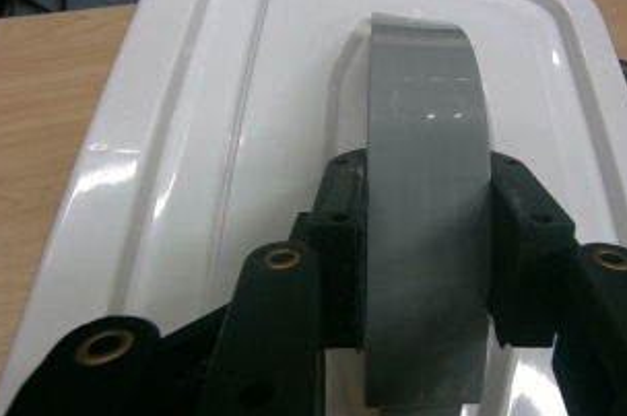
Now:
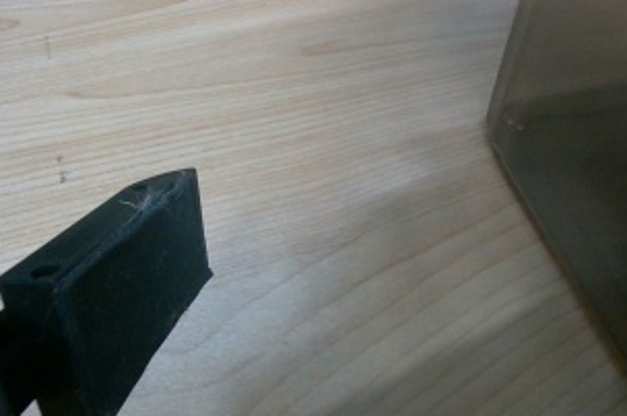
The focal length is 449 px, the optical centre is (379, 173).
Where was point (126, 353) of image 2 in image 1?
on the gripper
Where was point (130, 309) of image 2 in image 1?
on the gripper
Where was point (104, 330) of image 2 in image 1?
on the gripper
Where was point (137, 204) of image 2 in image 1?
on the gripper
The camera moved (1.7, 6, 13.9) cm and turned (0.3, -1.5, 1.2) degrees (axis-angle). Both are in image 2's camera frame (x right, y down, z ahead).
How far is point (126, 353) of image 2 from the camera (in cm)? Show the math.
Same point in image 1: it moves with the camera, so can't triangulate
Depth ≈ 6.9 cm
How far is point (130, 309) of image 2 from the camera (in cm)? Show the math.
Same point in image 1: it moves with the camera, so can't triangulate
Depth ≈ 6.9 cm
